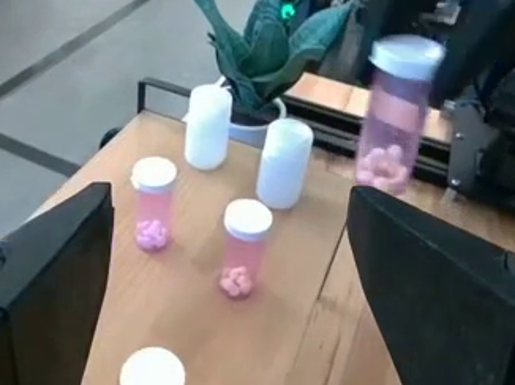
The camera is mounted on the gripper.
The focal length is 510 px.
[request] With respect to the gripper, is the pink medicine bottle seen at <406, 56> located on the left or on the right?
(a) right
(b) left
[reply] a
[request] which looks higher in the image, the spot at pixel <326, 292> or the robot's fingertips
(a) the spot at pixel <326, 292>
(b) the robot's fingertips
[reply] b
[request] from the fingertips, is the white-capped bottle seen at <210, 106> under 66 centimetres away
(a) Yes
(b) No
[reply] a
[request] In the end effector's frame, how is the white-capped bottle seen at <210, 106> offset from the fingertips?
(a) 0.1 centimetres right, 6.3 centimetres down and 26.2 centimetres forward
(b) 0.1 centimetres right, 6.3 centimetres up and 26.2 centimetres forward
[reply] a
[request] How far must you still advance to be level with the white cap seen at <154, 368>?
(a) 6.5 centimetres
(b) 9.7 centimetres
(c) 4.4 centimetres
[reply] a
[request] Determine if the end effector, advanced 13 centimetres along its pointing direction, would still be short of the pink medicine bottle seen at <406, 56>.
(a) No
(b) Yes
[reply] a
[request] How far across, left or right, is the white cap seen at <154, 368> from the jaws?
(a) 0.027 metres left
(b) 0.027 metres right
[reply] a
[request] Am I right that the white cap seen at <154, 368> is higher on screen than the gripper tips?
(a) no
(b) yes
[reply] a
